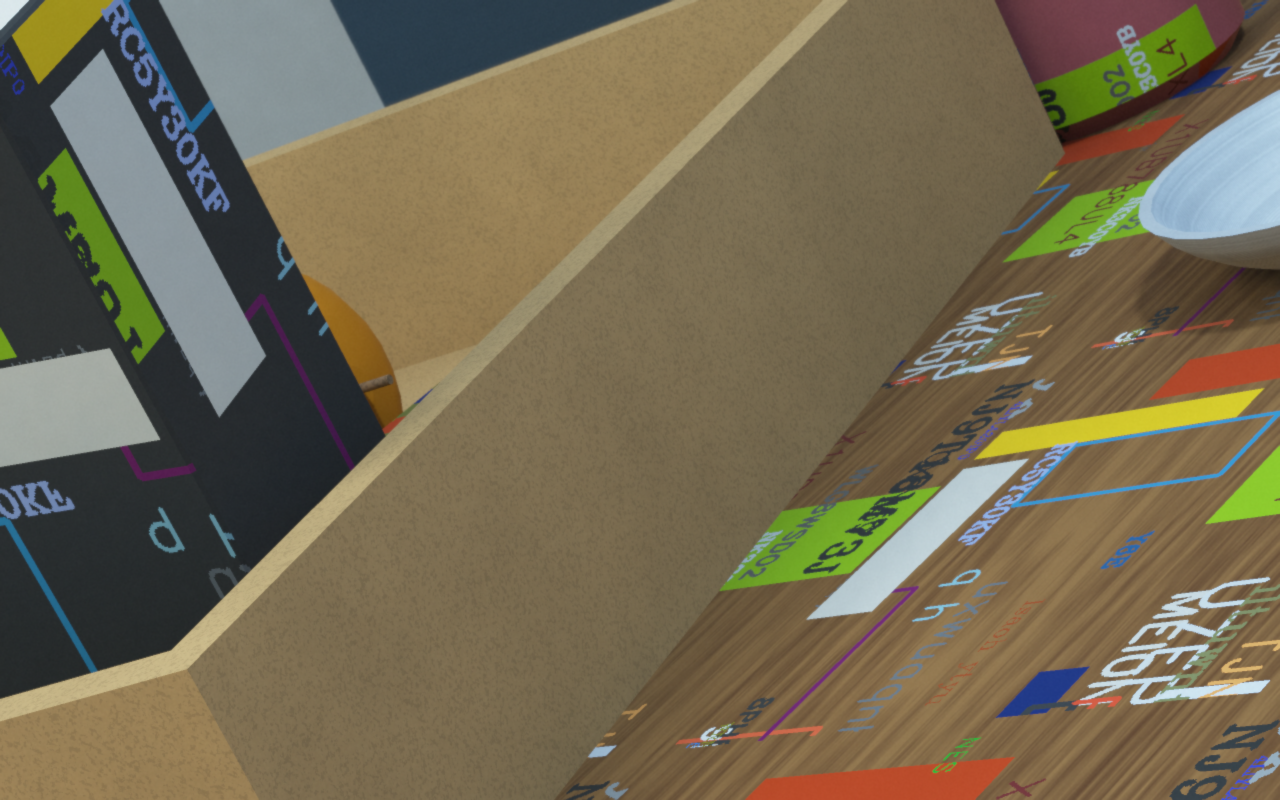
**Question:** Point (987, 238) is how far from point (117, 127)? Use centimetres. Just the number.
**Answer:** 30.3

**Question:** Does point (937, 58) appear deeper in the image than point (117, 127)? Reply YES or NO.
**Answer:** YES

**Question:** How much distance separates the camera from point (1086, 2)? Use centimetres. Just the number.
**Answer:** 100.2

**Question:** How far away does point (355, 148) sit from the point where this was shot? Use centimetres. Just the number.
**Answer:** 109.3

